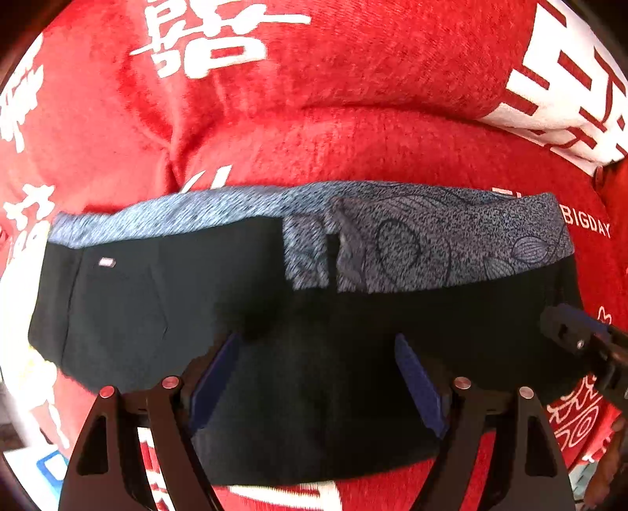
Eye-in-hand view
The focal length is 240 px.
Along the viewing direction, how far away is the spot at (473, 259), in centimetres? Roughly is fine. Just the number.
12
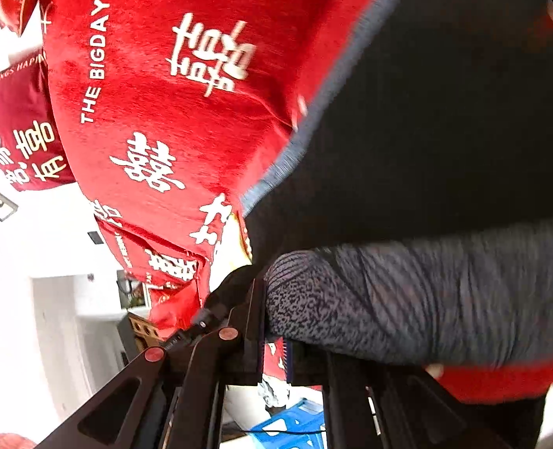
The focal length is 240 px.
Along the viewing direction, how far away is the spot at (223, 23), in centimetres? Roughly is fine. Just the number.
24
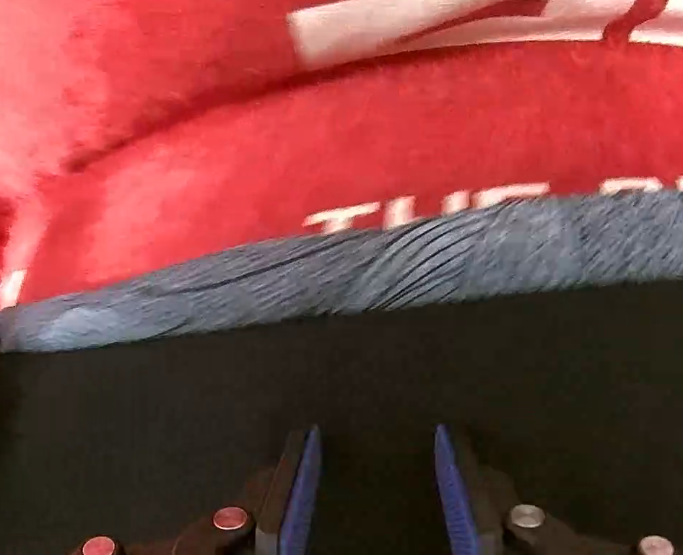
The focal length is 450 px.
Along the viewing direction, how far away is the spot at (284, 546), in centimetres? Roughly is fine. Just the number.
7
